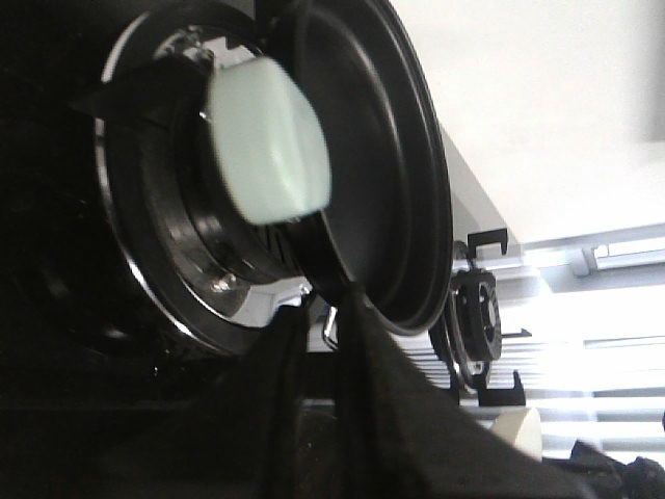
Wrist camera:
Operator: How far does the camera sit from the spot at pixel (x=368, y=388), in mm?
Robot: Around 86 millimetres.
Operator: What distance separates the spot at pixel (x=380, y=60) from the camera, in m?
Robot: Around 0.282 metres.
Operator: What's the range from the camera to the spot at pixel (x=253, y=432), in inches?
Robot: Around 2.7 inches.
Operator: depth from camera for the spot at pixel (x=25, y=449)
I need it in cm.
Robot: Around 15.5 centimetres.
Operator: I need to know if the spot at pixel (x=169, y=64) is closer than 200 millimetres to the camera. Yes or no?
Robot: Yes.
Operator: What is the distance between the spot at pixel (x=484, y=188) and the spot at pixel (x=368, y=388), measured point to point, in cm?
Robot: Around 90.1 centimetres.
